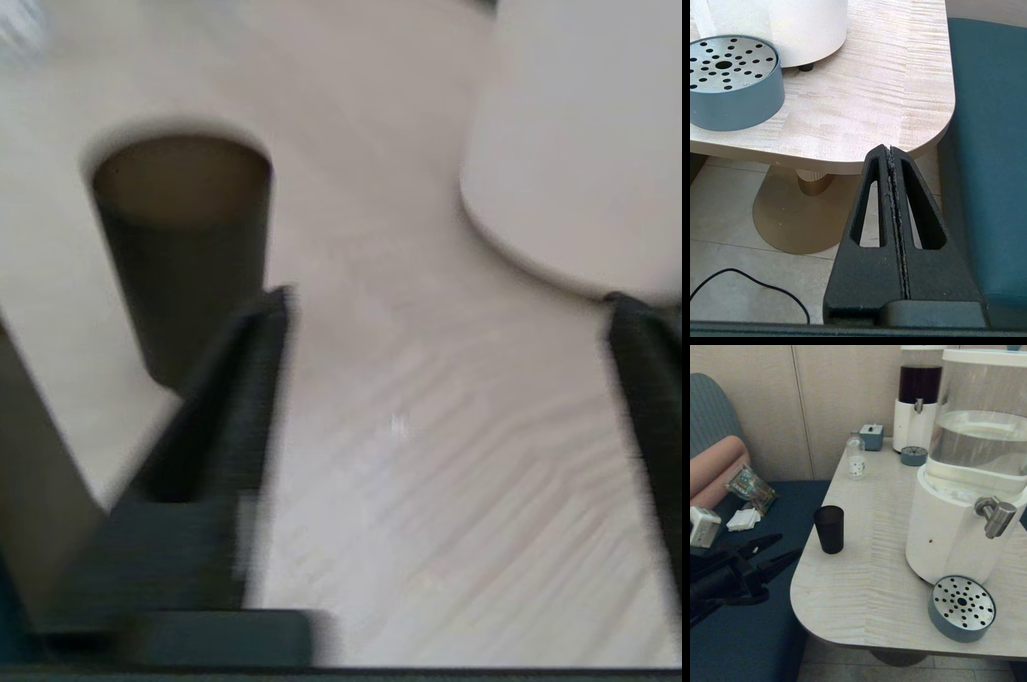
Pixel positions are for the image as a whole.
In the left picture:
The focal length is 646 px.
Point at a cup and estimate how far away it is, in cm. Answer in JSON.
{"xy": [184, 248], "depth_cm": 25.8}
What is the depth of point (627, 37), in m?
0.32
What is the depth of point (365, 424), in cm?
33.0
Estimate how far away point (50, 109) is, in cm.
53.4
